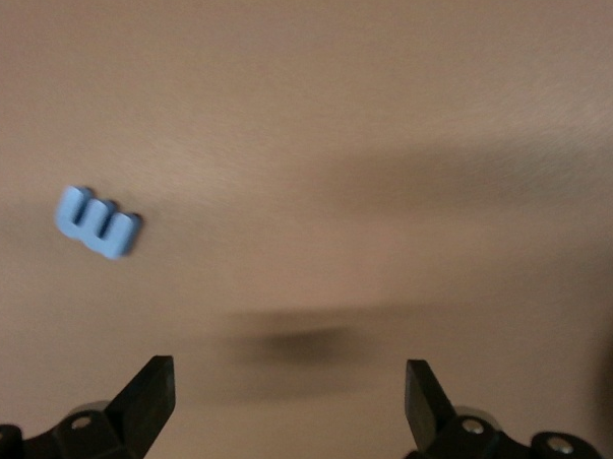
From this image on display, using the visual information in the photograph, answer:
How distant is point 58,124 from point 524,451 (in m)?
0.229

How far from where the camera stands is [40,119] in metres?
0.194

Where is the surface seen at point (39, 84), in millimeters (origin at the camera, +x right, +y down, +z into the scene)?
(-129, -70, 192)

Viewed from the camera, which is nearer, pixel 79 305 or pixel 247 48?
pixel 247 48

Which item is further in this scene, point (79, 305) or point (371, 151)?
point (79, 305)

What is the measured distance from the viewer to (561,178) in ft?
0.574

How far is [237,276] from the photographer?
197 mm

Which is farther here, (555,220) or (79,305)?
(79,305)

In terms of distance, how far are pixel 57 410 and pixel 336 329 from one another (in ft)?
0.532

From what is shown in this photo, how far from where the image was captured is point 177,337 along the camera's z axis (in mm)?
205

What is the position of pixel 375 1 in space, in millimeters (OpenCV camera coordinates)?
(30, -101, 172)

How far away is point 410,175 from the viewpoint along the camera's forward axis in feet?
0.595

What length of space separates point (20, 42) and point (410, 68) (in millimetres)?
184

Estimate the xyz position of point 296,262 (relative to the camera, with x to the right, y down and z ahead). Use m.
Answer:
(-0.005, 0.016, 0.193)

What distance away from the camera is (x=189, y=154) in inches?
7.47

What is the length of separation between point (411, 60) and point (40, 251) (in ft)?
0.677

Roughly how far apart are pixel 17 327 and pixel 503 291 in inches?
9.90

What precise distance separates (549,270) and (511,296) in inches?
0.82

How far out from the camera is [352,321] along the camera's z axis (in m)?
0.195

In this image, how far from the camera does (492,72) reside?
0.171 meters

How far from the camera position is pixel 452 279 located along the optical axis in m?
0.187
